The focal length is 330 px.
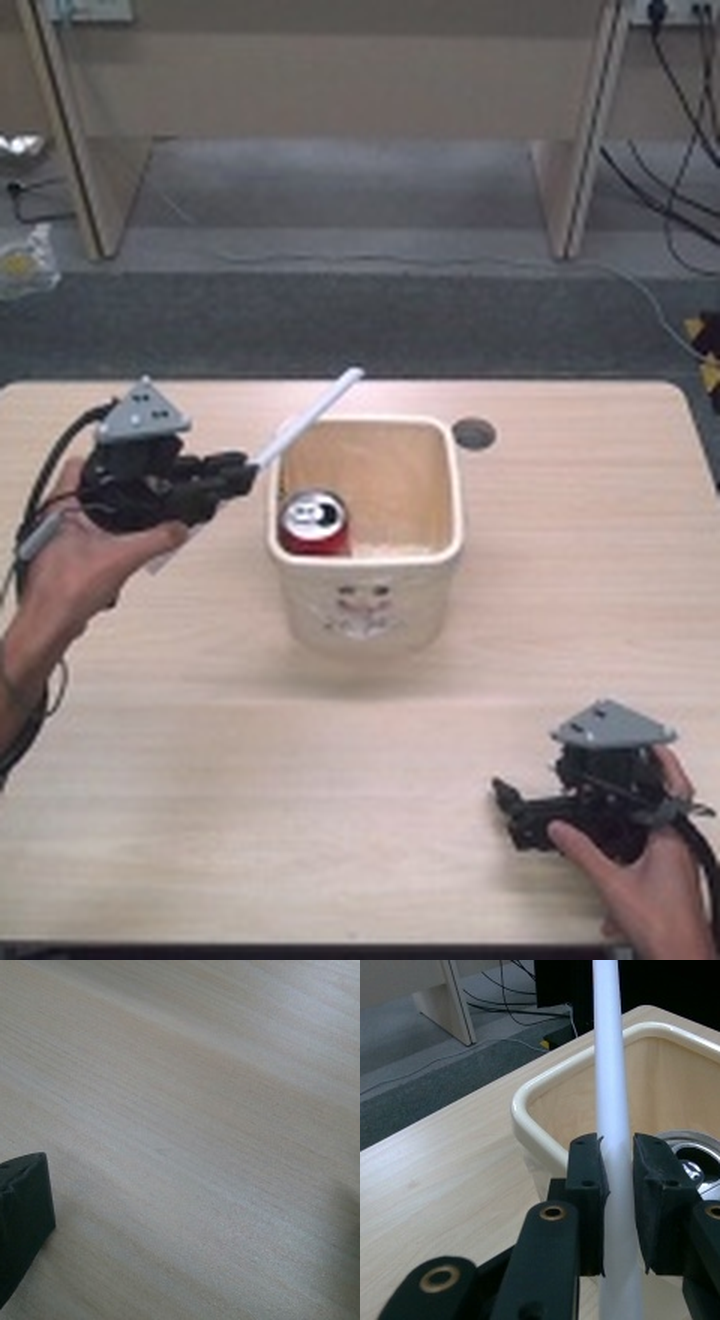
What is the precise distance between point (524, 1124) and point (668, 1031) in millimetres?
147

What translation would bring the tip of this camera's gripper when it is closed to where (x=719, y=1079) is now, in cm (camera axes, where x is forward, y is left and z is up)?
(12.1, -11.0, 5.4)

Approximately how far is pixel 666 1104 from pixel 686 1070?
4.3 centimetres

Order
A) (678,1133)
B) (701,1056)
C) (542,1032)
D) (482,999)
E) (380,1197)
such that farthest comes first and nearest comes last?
(482,999) → (542,1032) → (380,1197) → (701,1056) → (678,1133)

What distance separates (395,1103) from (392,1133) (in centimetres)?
17.9

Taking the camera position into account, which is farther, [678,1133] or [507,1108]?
[507,1108]

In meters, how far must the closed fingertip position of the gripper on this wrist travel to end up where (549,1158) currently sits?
0.064

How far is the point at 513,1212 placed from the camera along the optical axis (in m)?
0.320

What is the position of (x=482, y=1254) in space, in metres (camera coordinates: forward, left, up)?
(0.296, 0.049, -0.101)

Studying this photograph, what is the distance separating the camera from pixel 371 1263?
0.996ft

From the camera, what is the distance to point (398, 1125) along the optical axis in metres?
1.390

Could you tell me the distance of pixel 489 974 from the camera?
2.280 metres

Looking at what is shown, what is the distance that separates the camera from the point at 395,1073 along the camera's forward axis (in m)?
1.638

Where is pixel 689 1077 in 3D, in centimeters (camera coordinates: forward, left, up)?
(25.2, -12.2, 5.1)

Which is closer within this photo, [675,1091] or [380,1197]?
[675,1091]

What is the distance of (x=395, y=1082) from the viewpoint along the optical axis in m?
1.589

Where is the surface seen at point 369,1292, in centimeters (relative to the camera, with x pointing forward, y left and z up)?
(28.7, 13.6, -12.4)

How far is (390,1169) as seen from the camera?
37.5 centimetres

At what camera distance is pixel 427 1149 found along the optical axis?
1.275 feet

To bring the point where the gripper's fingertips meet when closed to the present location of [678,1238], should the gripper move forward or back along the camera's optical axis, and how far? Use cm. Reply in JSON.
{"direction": "back", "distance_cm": 3.8}

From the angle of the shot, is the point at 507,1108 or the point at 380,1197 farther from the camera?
the point at 507,1108

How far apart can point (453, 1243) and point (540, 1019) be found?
68.79 inches

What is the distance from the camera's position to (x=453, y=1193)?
344mm

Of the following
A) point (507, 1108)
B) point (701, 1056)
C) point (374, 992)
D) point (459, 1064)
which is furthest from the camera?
point (459, 1064)

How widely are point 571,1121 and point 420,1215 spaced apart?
0.180 metres

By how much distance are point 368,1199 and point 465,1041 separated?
1524mm

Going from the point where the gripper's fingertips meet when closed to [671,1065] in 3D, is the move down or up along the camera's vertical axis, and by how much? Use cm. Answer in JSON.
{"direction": "up", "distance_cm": 7.0}
